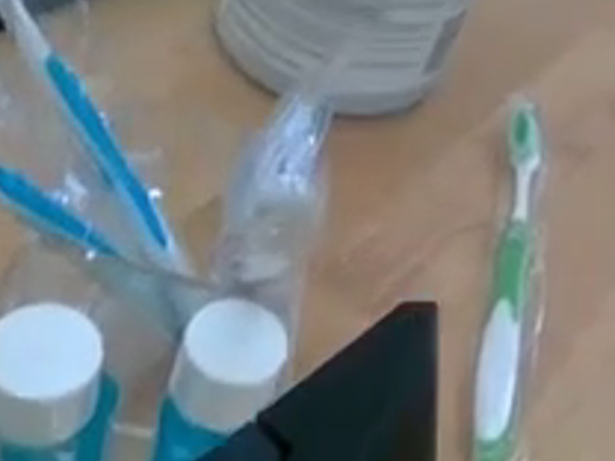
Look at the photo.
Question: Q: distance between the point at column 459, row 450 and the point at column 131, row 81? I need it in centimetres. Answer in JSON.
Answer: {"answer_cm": 19.6}

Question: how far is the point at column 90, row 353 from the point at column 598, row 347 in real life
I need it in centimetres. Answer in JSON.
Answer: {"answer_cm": 22.2}

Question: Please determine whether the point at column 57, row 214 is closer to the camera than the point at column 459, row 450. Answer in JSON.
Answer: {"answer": true}

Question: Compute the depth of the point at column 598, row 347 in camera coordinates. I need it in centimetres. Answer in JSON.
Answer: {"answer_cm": 36.4}

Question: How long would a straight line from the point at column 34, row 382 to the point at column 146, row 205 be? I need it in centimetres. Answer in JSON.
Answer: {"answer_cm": 7.7}

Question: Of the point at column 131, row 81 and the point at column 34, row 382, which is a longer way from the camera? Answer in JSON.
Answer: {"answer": "point at column 131, row 81"}

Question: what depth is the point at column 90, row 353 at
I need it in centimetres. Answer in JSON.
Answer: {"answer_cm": 20.7}

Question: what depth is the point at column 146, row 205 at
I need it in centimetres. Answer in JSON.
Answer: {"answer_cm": 26.8}

